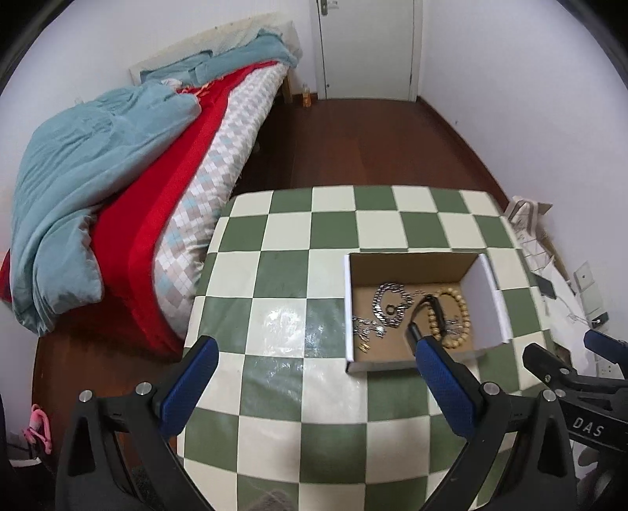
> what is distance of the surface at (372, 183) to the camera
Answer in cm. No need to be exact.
109 cm
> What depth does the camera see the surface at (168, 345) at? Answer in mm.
421 mm
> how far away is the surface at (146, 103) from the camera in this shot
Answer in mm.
494 mm
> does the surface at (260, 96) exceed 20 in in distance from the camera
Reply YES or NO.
YES
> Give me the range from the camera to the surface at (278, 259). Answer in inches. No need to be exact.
14 in
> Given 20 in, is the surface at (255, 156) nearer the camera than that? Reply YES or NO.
NO
